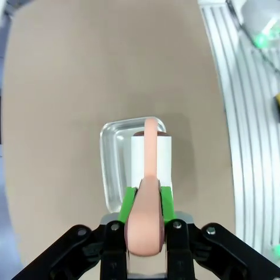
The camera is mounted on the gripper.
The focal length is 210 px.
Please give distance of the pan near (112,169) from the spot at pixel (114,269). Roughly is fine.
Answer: 32 centimeters
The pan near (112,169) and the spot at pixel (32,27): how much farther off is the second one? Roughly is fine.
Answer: 13 centimeters
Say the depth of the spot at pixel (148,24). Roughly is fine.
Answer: 45 centimeters
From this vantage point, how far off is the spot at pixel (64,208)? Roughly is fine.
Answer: 47 centimeters
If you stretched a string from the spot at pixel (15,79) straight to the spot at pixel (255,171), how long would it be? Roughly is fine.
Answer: 73 centimeters
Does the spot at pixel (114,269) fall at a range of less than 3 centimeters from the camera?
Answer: no
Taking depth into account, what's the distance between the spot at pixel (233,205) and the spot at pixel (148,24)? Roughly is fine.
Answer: 45 centimeters
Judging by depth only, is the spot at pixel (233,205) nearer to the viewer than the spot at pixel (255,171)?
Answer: yes
